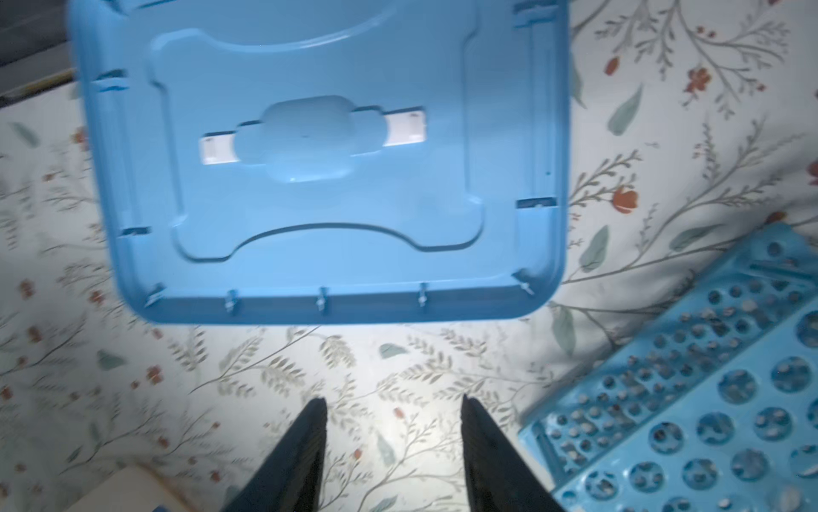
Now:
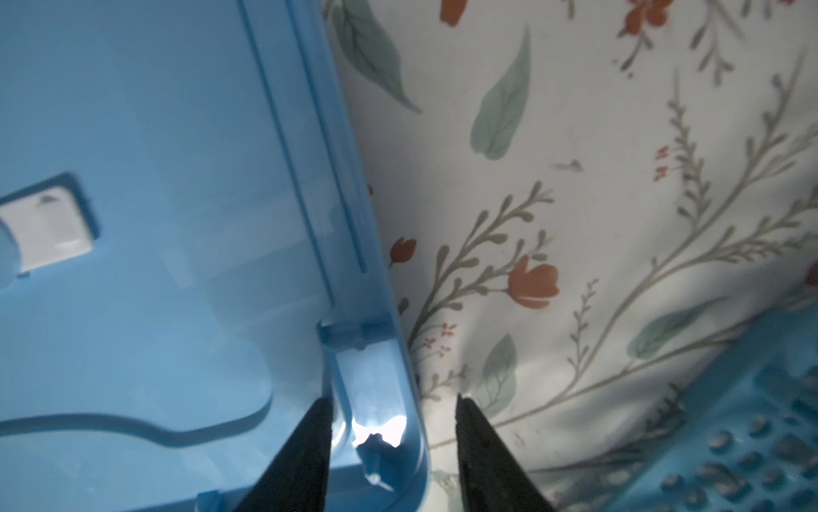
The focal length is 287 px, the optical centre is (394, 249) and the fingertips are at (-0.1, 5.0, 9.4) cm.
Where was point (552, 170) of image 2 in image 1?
[644, 145]
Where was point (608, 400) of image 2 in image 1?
[655, 273]
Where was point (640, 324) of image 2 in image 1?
[677, 231]
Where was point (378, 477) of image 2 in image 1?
[527, 285]
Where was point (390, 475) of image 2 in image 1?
[533, 286]
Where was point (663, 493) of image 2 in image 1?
[680, 322]
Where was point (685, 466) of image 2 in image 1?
[694, 308]
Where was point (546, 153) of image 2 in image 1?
[642, 137]
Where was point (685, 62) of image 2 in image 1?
[712, 107]
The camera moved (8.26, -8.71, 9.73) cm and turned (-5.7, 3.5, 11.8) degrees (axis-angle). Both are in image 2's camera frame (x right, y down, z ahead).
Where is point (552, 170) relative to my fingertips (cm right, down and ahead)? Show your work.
In image 1: (644, 145)
Lens distortion: small, but non-square pixels can throw off triangulation
Depth: about 8.2 cm
Right of the camera: about 4.6 cm
Down from the camera: about -2.1 cm
From the fingertips = (right, down, depth) - fingertips = (4.6, -2.1, 8.2) - (-0.1, 5.0, 9.4) = (4.7, -7.1, -1.2) cm
Would the fingertips close on that exact spot? no
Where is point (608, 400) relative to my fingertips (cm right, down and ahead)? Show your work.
In image 1: (655, 273)
Lens distortion: small
Corrected for the turn = (655, 273) rotated by (5.7, -3.5, -11.8) degrees = (623, 194)
Disparity in y = 194 - 400 = -206 px
Pixels from centre = 194 - 249 = -55 px
Depth = (focal length * move down - pixels from centre * move ahead) / disparity = (287 * (-8.71) - (-55) * 9.73) / (-206) = (-2499.77 - (-535.15)) / (-206) = -1964.62 / (-206) = 9.5 cm
Right of the camera: about 7.1 cm
Down from the camera: about 4.7 cm
From the fingertips = (right, down, depth) - fingertips = (7.1, 4.7, 9.5) - (-0.1, 5.0, 9.4) = (7.2, -0.3, 0.1) cm
Would the fingertips close on that exact spot? no
